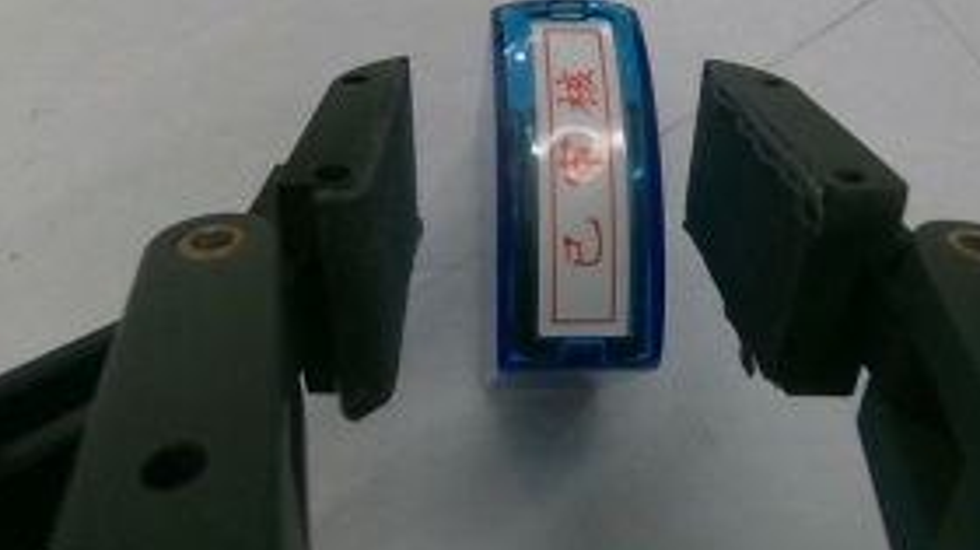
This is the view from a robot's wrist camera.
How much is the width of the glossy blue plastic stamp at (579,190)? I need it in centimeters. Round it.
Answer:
2 cm
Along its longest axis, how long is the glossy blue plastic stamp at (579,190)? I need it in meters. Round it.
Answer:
0.04 m
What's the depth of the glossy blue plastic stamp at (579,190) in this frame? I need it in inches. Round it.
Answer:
3 in
